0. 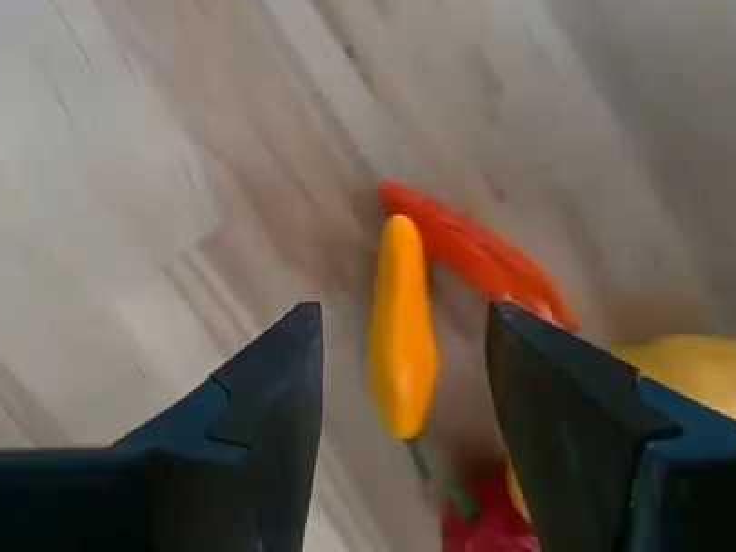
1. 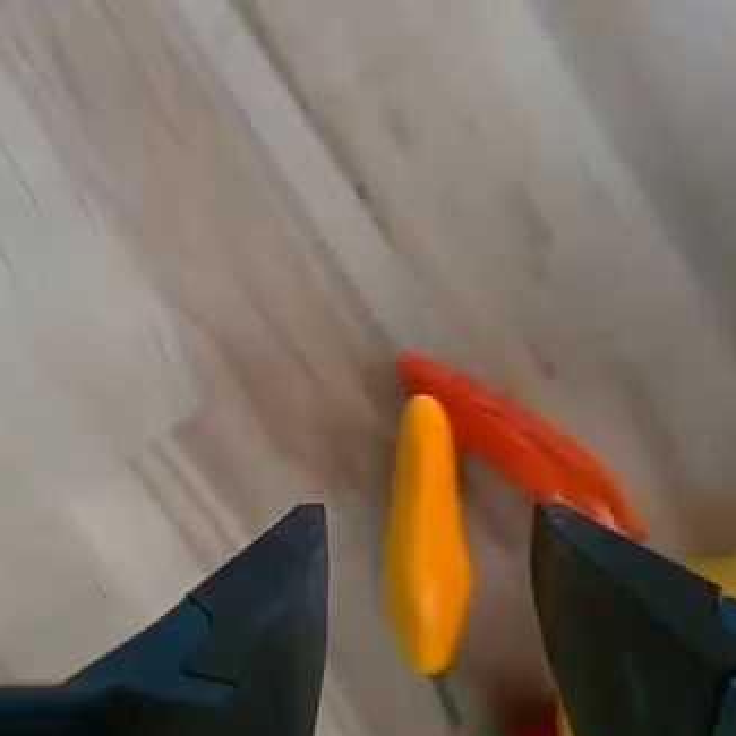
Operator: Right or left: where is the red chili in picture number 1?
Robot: Right
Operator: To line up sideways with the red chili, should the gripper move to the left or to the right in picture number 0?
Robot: Right
